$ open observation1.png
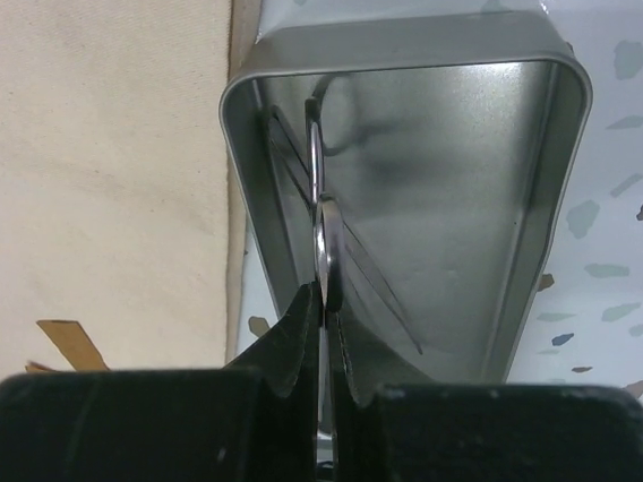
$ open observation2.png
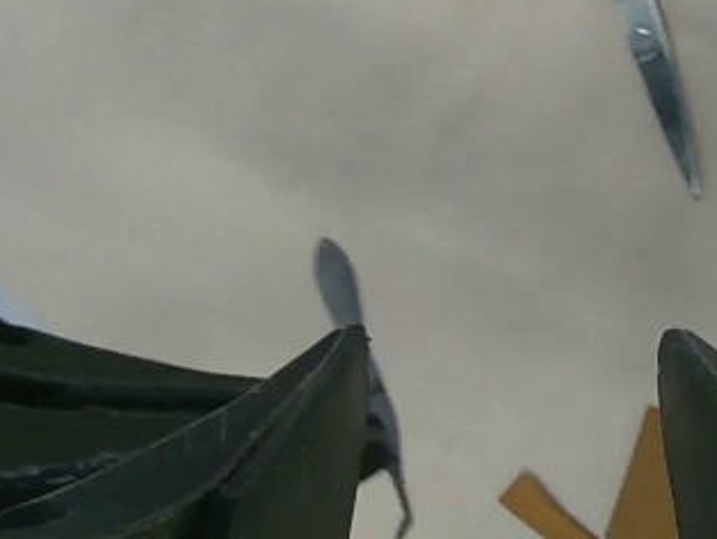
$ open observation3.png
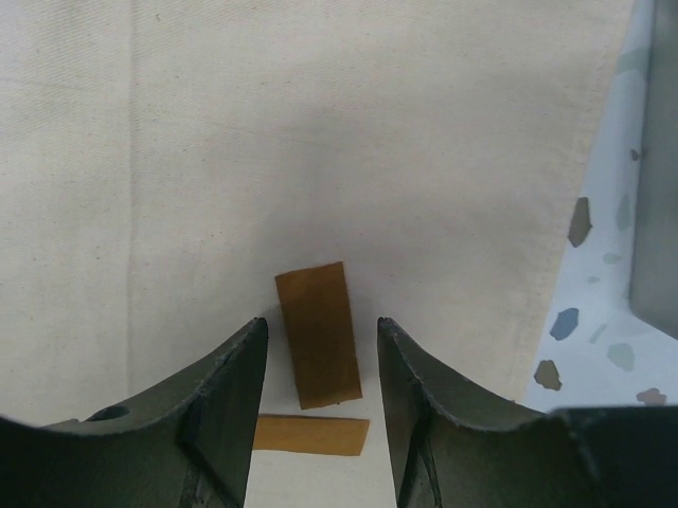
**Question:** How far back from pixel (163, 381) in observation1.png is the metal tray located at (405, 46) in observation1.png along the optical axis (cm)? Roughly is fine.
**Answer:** 7

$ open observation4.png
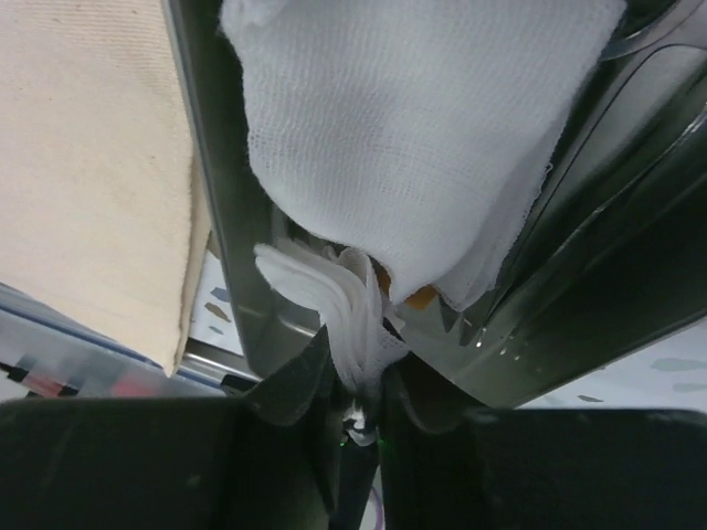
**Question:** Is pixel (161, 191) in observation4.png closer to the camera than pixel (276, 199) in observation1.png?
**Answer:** Yes

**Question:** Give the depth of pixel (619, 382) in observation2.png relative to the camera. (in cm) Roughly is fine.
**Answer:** 28

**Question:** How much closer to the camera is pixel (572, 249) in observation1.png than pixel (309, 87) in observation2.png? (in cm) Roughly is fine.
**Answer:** 15

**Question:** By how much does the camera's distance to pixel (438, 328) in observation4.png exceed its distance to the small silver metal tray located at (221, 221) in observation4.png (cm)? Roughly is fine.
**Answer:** 7

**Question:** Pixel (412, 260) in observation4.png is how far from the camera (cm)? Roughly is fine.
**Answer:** 9

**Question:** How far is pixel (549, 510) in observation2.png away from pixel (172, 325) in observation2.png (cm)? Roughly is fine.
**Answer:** 19

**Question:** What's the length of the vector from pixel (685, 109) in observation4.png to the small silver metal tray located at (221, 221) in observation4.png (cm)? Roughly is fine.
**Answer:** 9

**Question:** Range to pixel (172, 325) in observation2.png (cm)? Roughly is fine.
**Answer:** 41

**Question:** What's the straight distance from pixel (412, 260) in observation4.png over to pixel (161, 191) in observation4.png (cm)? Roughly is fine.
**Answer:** 9

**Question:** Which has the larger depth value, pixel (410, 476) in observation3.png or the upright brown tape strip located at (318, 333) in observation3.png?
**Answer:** upright brown tape strip located at (318, 333) in observation3.png

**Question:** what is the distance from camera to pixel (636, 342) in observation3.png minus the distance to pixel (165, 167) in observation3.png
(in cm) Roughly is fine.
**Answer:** 6

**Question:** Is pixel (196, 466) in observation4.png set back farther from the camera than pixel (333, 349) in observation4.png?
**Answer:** No

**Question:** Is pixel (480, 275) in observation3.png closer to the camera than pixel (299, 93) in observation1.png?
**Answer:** No

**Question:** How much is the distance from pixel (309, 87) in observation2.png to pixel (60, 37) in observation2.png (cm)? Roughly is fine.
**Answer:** 13

